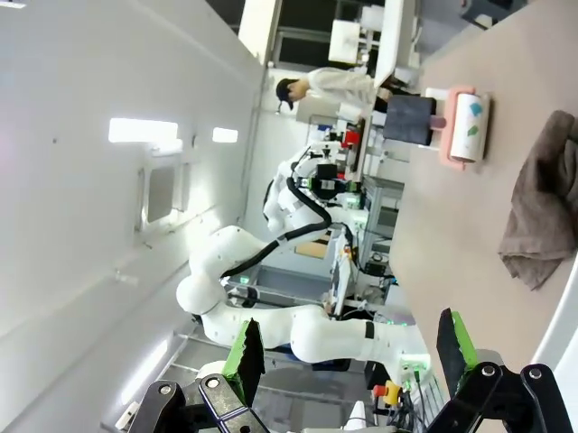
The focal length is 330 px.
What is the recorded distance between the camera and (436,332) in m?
0.510

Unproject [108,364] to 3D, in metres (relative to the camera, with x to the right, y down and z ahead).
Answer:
(-1.521, 1.202, 2.411)

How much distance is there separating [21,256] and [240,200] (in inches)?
168.12

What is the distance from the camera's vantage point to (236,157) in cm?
512.3

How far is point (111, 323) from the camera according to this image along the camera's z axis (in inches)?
97.57

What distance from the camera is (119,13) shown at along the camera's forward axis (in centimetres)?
186.7

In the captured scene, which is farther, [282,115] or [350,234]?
[282,115]

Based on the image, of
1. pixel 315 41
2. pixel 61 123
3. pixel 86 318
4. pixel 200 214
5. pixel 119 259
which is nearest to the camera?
pixel 61 123

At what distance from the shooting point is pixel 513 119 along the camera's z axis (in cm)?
35.3

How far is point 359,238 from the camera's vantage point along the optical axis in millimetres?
2244

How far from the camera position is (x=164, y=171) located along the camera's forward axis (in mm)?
3094

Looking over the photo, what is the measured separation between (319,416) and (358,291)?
5.175 ft

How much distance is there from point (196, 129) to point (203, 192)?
864 millimetres

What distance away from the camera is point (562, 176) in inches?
9.35

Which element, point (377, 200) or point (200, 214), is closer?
point (377, 200)

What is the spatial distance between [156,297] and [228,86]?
295.5 cm

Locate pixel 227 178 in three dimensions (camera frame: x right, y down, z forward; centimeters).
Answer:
(-85.4, -72.8, 486.0)
